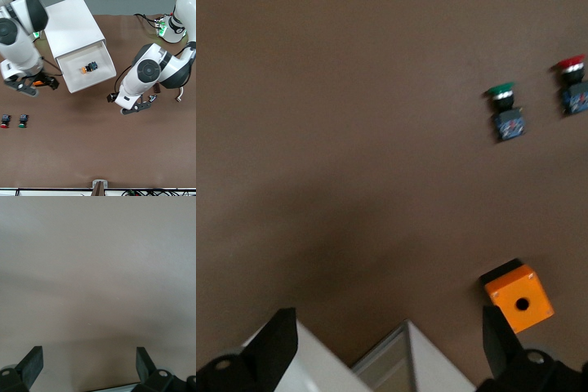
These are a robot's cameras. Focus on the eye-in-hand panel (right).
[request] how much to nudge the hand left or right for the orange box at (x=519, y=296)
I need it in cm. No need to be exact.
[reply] right 18 cm
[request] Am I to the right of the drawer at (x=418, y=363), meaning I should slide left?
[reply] nope
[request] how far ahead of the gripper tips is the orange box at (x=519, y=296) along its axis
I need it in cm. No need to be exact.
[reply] about 29 cm
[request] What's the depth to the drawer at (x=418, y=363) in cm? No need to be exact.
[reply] about 43 cm
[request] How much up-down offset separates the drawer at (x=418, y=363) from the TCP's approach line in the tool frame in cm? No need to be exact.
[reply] down 20 cm
